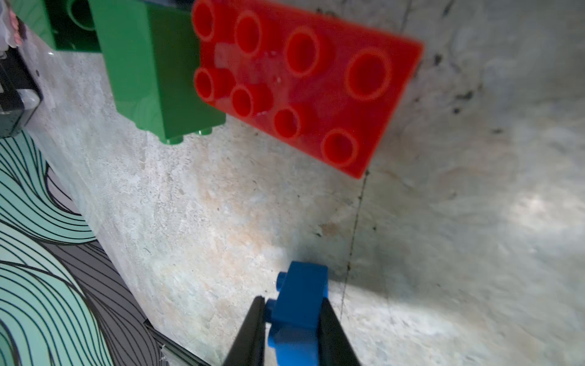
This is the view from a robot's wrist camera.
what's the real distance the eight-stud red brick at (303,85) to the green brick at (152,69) Roughly 4.8cm.
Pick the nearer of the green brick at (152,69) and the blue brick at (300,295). The green brick.
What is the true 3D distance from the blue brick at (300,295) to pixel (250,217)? Roughly 5.0cm.
